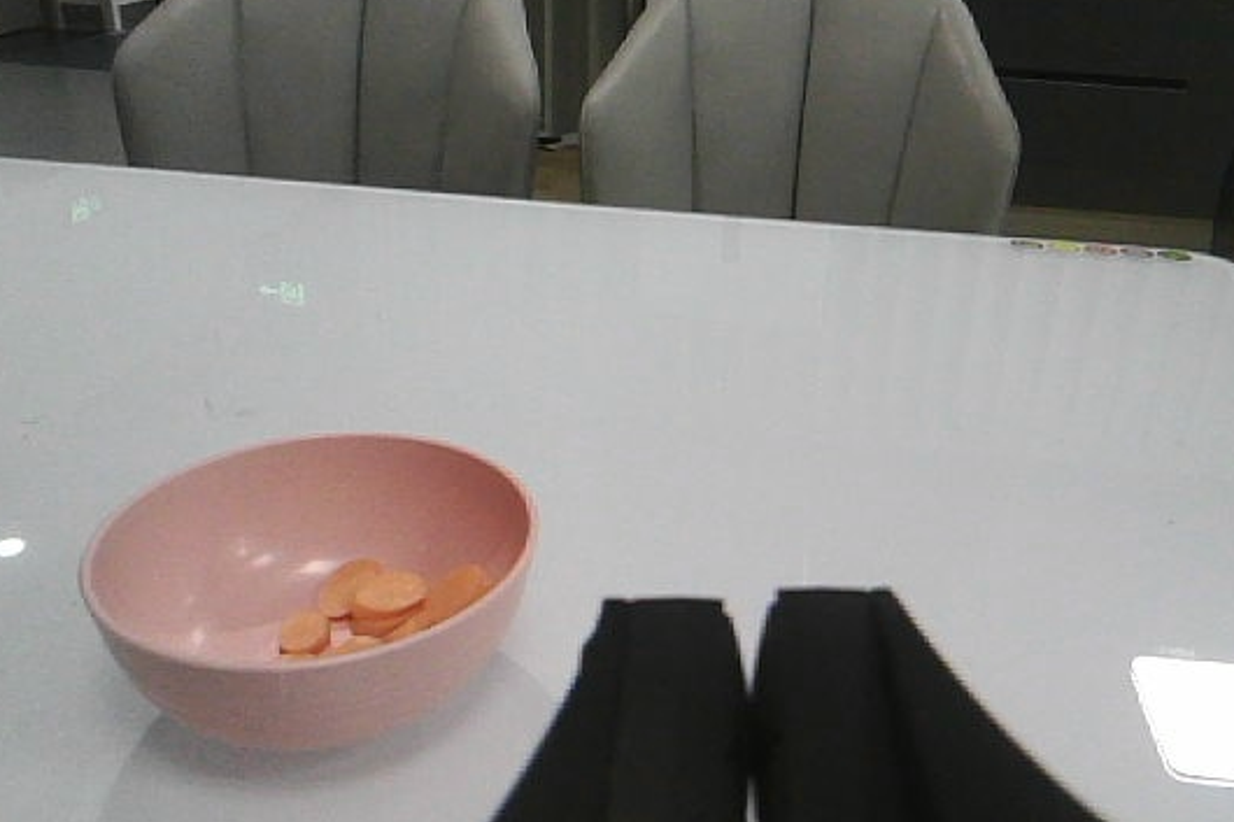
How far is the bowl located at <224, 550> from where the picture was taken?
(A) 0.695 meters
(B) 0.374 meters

(B) 0.374 meters

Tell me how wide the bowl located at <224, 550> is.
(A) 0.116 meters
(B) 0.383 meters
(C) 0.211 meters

(A) 0.116 meters

